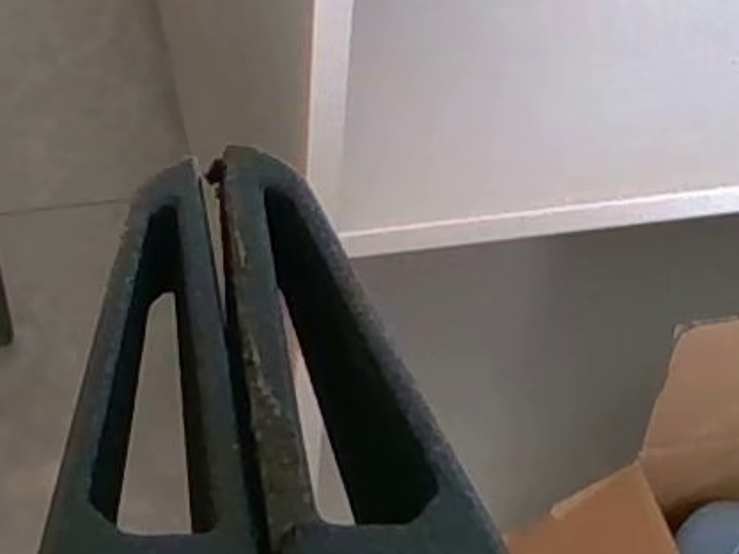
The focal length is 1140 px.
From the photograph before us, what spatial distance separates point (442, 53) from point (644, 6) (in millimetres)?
145

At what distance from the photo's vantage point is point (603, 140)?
26.95 inches

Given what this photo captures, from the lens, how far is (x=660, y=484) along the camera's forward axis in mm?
847

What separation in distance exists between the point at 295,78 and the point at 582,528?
40.9 centimetres

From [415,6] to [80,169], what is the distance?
680 mm

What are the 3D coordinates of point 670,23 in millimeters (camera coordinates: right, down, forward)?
(186, -162, 770)

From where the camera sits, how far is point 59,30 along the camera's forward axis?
1538 millimetres

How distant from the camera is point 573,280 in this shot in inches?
42.48

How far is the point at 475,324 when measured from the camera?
1032 mm

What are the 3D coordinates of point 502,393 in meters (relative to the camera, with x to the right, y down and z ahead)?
(0.103, 0.095, 0.981)

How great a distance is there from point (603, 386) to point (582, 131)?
0.36 metres

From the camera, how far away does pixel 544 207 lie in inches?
25.11

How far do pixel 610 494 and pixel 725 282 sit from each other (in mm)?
340

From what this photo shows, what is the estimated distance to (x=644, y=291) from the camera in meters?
1.07

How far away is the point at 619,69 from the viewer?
2.405ft

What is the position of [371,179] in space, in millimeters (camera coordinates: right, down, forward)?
(-1, -54, 645)

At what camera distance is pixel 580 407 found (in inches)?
38.56
